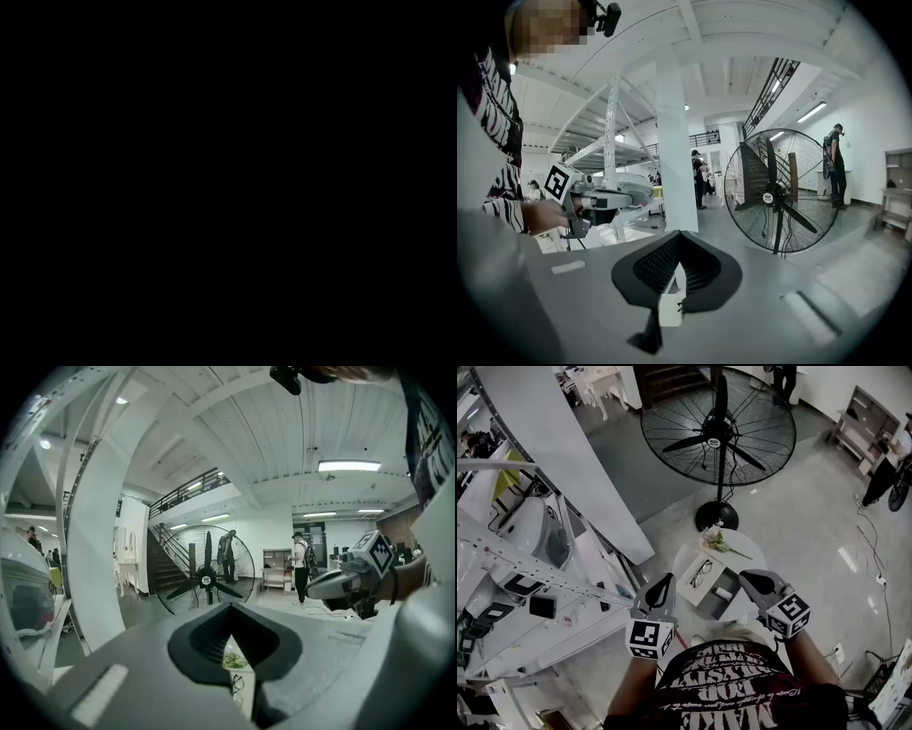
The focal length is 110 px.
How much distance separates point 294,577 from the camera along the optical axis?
2782mm

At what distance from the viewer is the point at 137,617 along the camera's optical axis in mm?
1302

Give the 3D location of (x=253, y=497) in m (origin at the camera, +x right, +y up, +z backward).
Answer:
(0.663, 1.260, -2.566)

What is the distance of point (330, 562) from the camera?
4082 millimetres

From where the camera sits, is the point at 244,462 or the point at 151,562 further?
the point at 151,562

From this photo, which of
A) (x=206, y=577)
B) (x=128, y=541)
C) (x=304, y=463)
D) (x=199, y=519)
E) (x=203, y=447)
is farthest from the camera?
(x=199, y=519)

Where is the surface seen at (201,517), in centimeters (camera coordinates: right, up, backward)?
(-98.8, 117.0, -405.6)

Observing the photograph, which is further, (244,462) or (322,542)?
(322,542)

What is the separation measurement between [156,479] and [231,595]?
7132 mm

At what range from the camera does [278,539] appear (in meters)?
3.233

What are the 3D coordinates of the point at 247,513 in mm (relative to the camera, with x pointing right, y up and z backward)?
(686, 1178, -3643)

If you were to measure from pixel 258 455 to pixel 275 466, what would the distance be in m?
0.444

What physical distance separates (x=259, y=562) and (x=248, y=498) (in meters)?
1.956

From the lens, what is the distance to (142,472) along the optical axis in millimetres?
4220

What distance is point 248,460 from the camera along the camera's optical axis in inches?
64.64

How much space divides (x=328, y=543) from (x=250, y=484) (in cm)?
477.7

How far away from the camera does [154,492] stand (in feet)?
17.455

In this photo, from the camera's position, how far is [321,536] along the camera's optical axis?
171.57 inches

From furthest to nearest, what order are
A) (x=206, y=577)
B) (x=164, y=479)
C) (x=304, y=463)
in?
(x=164, y=479)
(x=304, y=463)
(x=206, y=577)

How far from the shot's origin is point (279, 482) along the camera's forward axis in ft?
6.832

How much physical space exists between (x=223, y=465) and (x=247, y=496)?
117.2 cm

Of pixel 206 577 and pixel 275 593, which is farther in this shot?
pixel 275 593

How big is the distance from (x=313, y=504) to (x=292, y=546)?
73.66 inches
